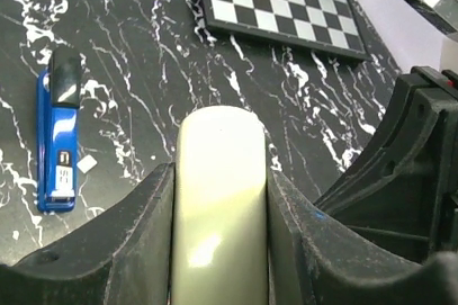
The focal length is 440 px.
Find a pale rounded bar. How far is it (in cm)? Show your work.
Pixel: (219, 303)
Edges: (172, 248), (266, 248)
Size in the image = 266 - 172 = 94 px
Real size ≈ 2.6 cm
Depth = focal length × real size / size in the image = 440 × 2.6 / 94 = 12.2 cm
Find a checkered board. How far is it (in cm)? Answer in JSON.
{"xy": [290, 10], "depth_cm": 69.1}
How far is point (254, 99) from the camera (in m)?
0.594
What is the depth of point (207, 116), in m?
0.138
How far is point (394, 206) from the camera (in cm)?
23.4
